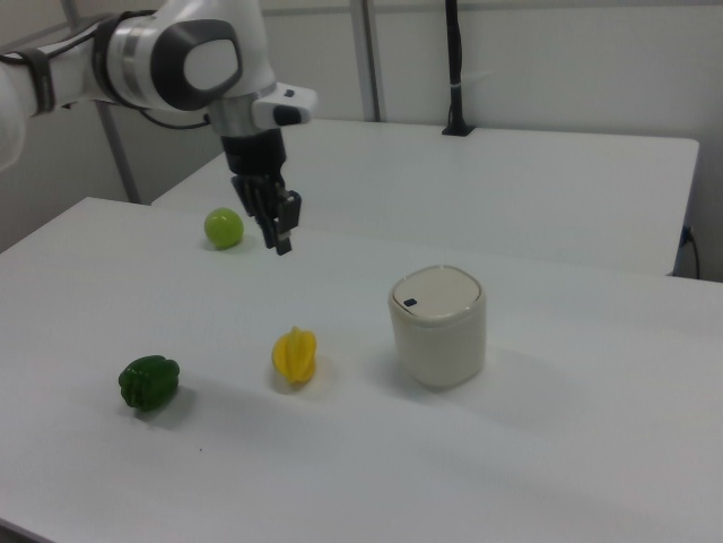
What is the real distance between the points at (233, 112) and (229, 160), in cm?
7.1
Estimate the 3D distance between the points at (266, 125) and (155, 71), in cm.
15.5
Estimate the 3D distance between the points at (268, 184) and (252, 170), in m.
0.028
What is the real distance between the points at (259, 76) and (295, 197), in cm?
15.1
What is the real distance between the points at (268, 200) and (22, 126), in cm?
34.3
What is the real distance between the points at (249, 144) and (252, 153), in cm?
1.2
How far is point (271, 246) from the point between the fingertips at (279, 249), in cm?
1.4
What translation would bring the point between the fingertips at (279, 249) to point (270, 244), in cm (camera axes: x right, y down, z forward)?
-1.3, -0.6, 0.5
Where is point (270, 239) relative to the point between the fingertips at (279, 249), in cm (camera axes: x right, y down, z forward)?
-1.3, -1.4, 0.1
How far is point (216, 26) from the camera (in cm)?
72.0
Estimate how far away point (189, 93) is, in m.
0.706
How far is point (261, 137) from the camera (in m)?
0.829
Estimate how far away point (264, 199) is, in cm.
87.5
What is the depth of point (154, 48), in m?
0.682
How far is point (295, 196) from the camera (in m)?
0.852
